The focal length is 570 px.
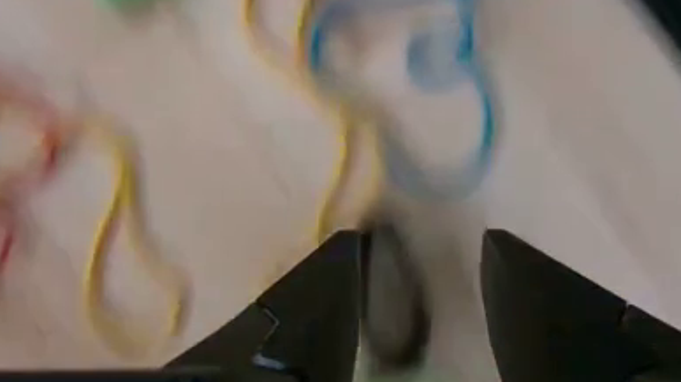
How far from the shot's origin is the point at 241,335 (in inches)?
2.67

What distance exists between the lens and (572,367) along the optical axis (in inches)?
2.68

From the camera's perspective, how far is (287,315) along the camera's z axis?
0.072 meters

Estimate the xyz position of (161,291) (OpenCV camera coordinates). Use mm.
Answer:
(-63, 35, 207)

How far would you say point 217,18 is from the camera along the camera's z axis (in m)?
0.202

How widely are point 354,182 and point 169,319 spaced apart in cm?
8.1

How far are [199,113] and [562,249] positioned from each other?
13.5 centimetres

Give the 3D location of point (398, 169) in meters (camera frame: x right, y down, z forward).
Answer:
(0.021, -0.008, 0.198)

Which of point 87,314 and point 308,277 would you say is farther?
point 87,314

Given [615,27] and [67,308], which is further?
[67,308]

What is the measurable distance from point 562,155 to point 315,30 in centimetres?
9.7

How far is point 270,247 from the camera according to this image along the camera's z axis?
20.3 centimetres

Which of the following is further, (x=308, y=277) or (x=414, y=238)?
(x=414, y=238)

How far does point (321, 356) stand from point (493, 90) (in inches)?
5.87

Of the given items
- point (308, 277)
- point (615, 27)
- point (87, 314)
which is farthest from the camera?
point (87, 314)

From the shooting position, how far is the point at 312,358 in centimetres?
6.3

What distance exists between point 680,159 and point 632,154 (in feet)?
0.054

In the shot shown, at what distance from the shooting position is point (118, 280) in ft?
0.684

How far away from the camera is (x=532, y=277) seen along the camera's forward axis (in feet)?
0.270

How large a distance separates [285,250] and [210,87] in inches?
2.50

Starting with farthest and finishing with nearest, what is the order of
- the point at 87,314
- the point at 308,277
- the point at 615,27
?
the point at 87,314
the point at 615,27
the point at 308,277

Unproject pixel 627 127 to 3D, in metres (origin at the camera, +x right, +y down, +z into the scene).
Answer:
(0.100, -0.022, 0.190)

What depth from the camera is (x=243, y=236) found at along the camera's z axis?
204mm
